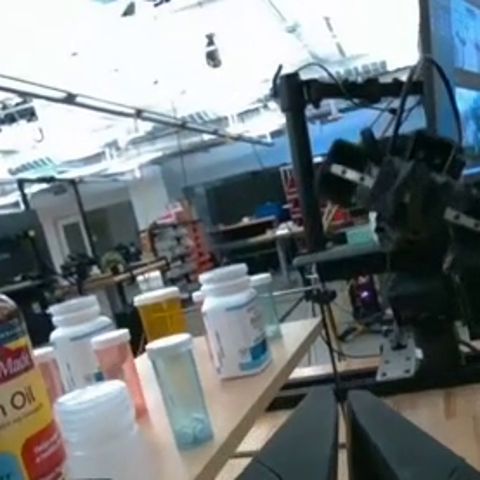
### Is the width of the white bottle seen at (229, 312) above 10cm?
no

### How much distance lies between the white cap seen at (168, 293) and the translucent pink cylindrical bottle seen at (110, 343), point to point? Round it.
The distance is about 17cm.

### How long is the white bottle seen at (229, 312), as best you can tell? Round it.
Probably 8cm.

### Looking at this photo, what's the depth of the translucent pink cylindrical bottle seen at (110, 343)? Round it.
Looks like 38cm.

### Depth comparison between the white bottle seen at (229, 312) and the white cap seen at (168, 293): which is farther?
The white cap, I'd say.

